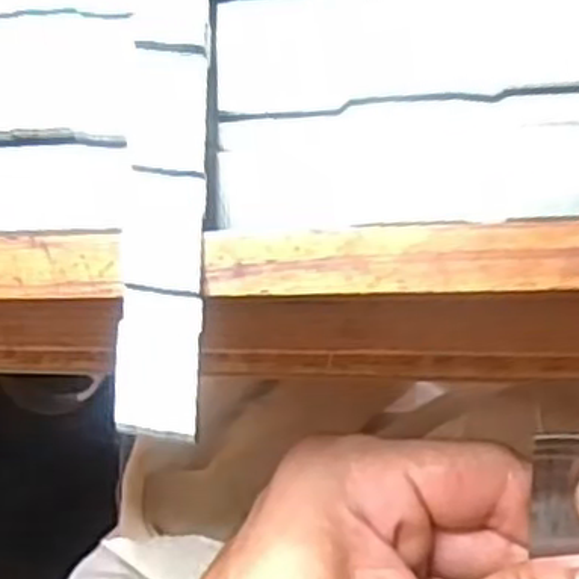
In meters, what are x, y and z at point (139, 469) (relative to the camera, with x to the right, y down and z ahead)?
(-0.065, 0.078, 0.418)

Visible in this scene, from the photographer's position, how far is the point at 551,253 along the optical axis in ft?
0.555

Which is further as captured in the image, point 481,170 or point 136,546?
point 136,546

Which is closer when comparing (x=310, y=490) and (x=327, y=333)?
(x=327, y=333)

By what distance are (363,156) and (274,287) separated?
1.52 inches

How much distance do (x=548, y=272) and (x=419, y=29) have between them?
0.061 metres

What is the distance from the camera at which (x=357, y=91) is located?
19.9 centimetres

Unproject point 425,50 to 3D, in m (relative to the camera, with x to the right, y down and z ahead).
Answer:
(0.027, -0.048, 0.198)

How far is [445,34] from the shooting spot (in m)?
0.198

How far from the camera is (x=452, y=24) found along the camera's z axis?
198 millimetres

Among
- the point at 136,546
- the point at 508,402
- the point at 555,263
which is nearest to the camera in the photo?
the point at 555,263

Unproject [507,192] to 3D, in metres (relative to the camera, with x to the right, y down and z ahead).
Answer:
(0.043, -0.019, 0.193)

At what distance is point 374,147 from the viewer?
198 mm

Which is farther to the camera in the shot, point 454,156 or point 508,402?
point 508,402

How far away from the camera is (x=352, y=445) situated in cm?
24.6

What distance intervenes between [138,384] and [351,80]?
7.7cm

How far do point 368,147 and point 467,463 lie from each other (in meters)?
0.090

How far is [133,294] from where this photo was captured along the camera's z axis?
0.178 metres

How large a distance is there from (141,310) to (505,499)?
0.386ft

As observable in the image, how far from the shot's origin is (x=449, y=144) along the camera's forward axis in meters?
0.196

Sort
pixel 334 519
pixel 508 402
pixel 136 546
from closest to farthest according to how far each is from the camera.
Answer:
pixel 334 519
pixel 136 546
pixel 508 402

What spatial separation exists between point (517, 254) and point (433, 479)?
88 millimetres

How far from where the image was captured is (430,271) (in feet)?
0.566
